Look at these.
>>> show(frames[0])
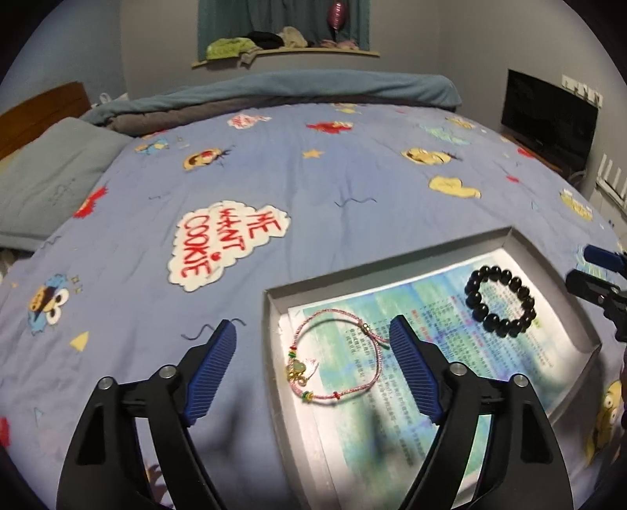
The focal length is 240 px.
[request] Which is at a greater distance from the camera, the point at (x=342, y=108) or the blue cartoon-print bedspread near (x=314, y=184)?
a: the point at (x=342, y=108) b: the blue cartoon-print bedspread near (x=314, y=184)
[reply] a
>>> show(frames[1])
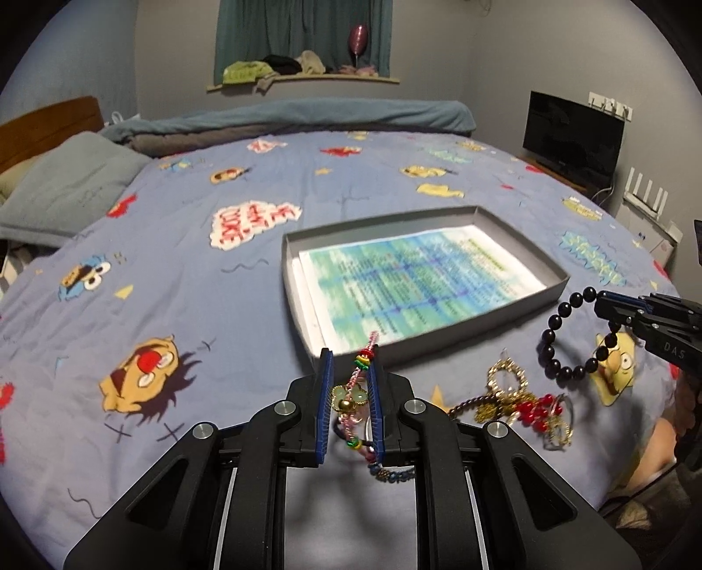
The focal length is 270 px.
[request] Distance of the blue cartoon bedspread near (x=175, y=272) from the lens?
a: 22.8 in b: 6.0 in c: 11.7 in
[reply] c
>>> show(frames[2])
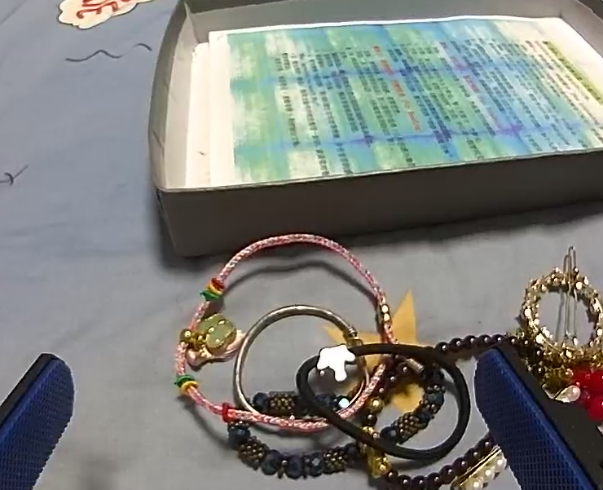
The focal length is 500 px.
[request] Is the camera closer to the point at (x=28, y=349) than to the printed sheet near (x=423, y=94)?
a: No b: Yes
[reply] b
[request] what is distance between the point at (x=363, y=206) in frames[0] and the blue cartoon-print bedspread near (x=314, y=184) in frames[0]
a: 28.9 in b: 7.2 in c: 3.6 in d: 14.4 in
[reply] c
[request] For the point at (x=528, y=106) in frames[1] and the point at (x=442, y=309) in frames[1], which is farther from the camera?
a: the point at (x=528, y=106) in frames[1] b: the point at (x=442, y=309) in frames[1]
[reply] a
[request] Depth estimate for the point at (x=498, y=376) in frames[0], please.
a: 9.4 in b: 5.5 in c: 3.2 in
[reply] b
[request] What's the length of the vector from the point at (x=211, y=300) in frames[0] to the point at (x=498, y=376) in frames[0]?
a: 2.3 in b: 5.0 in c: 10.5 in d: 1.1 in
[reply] c
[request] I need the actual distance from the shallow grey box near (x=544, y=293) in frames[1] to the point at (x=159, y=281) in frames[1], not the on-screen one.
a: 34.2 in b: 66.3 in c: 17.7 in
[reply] c
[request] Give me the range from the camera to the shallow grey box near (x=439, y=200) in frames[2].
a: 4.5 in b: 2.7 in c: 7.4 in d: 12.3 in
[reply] c
